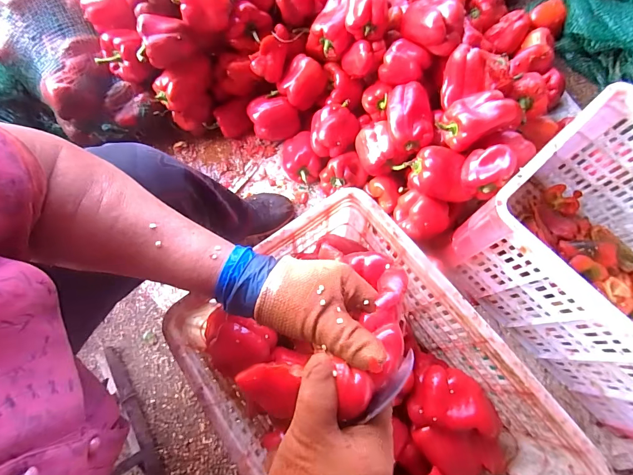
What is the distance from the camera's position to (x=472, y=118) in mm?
611

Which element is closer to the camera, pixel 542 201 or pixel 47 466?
pixel 47 466

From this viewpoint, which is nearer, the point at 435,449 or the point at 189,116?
the point at 435,449

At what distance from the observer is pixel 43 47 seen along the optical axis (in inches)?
28.51

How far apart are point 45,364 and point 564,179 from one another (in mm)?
950

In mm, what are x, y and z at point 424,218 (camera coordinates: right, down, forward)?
(206, -35, 670)

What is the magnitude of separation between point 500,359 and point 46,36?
3.363ft

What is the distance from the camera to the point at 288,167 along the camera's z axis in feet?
2.684

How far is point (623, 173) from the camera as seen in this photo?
2.240 ft

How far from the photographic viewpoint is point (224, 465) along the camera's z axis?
67.4 cm

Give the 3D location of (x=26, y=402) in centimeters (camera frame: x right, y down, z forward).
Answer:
(-17.4, 9.9, 21.2)

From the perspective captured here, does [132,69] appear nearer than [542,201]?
Yes

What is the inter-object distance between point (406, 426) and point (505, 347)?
23.5cm

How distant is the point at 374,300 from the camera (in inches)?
11.51

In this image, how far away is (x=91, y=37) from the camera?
0.739 meters

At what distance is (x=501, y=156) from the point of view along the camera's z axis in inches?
23.34

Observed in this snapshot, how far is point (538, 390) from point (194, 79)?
0.846 meters

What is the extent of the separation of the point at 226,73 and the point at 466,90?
508 millimetres

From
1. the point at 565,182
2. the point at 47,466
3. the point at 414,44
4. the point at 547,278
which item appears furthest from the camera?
the point at 565,182

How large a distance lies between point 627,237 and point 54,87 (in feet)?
4.096

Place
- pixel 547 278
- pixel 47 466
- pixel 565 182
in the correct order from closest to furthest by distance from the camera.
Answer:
pixel 47 466 < pixel 547 278 < pixel 565 182

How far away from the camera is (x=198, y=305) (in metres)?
0.511

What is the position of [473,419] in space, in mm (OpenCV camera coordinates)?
(241, 279, 540)
